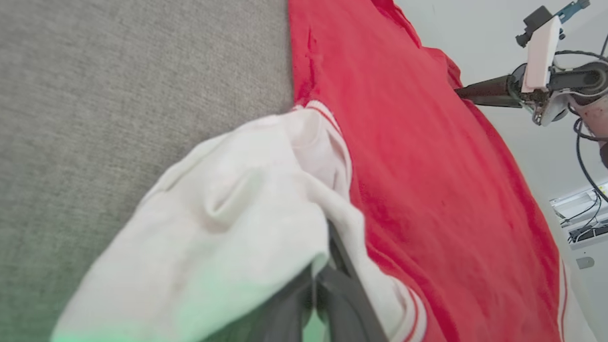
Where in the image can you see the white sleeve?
(221,233)

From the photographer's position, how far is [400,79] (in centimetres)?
24.1

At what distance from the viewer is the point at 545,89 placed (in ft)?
0.98

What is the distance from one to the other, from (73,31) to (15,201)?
62 millimetres

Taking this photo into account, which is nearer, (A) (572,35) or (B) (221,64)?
(B) (221,64)

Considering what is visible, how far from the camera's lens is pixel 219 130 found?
13.4cm

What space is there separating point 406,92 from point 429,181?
0.07 metres

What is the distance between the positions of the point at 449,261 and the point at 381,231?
55 millimetres

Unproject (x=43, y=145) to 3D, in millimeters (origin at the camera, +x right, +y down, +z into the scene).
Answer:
(-77, -7, 97)

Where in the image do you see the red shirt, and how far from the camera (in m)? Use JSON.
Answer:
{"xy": [422, 181], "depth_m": 0.202}

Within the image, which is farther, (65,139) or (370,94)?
(370,94)

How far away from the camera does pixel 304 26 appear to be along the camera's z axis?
0.637 ft

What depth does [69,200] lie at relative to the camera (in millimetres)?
97

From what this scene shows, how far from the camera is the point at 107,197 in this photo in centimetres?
10.2

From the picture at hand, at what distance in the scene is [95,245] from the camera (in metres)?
0.10

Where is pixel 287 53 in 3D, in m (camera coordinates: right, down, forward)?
(-0.009, -0.063, 0.180)

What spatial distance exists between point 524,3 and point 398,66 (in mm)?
485

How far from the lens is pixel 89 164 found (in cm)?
10.3
